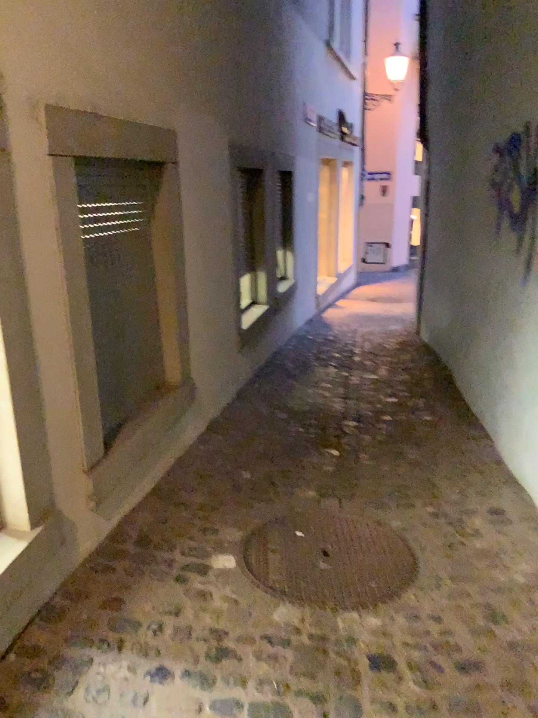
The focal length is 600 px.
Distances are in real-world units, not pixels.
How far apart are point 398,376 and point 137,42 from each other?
3.33 meters

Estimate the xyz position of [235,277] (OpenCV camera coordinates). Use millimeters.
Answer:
(-233, -526, 4277)

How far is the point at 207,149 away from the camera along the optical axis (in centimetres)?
354

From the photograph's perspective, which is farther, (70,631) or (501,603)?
(501,603)

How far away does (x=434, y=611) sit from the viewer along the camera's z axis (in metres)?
2.04

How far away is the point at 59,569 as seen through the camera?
6.70 ft

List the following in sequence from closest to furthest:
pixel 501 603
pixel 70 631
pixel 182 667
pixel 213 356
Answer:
pixel 182 667 → pixel 70 631 → pixel 501 603 → pixel 213 356

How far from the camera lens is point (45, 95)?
188cm

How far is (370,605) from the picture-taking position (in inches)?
81.8

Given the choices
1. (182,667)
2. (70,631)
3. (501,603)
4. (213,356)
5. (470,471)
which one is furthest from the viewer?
(213,356)

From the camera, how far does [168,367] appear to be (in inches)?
128

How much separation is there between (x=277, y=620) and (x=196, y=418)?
5.74 feet

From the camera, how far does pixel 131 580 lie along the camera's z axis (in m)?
2.17

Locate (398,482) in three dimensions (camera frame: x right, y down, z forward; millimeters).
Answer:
(663, 668, 3039)

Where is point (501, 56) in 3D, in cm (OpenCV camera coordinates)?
(140, -176, 356)

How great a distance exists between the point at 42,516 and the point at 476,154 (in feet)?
12.1

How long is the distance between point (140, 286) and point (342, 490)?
142 centimetres

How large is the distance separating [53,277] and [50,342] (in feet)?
0.70

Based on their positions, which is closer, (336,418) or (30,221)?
(30,221)

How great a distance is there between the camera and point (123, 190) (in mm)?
2713

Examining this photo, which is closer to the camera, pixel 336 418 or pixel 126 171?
pixel 126 171

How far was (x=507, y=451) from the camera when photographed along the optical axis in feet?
10.4

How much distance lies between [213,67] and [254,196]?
1320 mm
